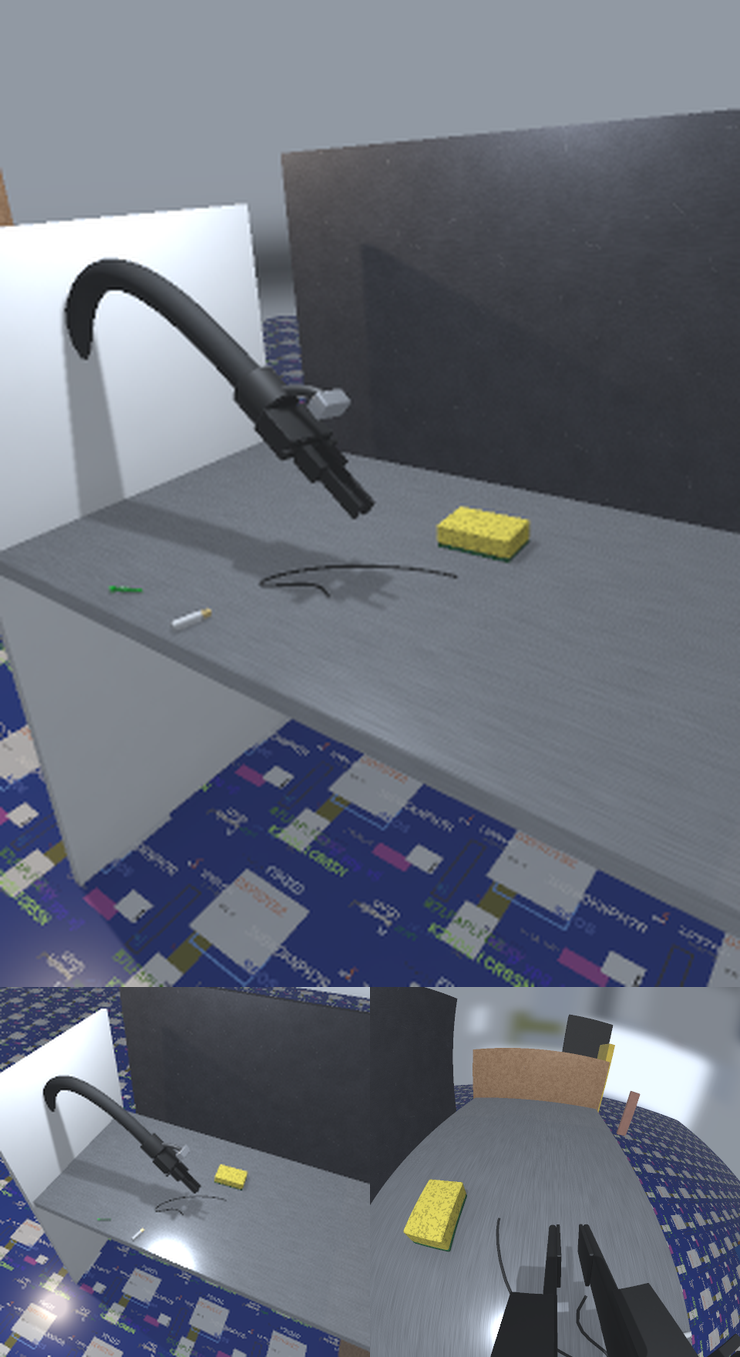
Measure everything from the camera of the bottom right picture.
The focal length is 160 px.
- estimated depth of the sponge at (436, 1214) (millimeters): 184
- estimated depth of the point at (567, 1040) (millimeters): 1644
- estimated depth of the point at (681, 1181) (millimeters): 1594
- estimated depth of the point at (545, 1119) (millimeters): 546
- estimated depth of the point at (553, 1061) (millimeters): 600
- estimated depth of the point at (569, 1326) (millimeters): 134
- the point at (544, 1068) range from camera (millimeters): 623
